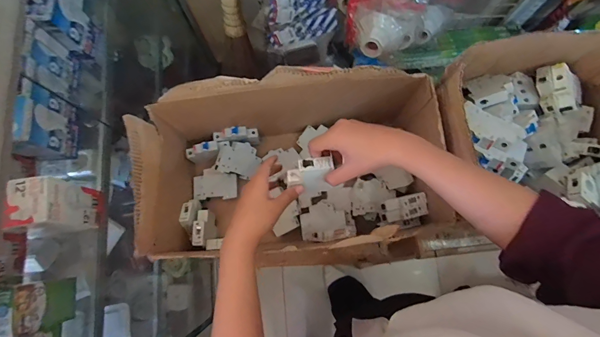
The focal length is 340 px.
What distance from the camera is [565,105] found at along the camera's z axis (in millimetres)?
546

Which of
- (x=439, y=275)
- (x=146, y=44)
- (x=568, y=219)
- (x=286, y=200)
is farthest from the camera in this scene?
(x=439, y=275)

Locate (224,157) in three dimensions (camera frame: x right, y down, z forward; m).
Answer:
(-0.141, -0.020, 0.623)

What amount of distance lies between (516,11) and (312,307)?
1.505 meters

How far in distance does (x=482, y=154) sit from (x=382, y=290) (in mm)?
986

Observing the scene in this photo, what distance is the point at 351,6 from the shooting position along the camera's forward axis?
72.2 centimetres

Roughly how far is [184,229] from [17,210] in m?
0.236

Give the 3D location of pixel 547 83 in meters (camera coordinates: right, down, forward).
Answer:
(0.398, -0.136, 0.540)

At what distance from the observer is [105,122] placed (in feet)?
1.843

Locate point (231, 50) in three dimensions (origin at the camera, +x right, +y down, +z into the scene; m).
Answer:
(-0.196, -0.339, 0.961)

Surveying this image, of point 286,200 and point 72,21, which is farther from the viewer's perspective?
point 72,21

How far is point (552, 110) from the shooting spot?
1.783 ft

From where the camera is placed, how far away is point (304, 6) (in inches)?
30.32

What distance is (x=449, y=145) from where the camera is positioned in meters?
0.479

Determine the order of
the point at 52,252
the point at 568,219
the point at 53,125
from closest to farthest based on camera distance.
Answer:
the point at 568,219 → the point at 53,125 → the point at 52,252

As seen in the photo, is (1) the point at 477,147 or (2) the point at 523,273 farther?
(1) the point at 477,147

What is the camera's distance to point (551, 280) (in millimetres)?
321

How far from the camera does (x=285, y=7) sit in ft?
2.344

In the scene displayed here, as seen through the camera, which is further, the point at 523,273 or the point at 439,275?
the point at 439,275

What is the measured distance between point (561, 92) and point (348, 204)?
0.389 meters

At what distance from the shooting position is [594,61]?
0.529m

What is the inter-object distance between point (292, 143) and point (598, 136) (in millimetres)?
545

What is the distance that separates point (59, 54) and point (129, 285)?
0.617 metres
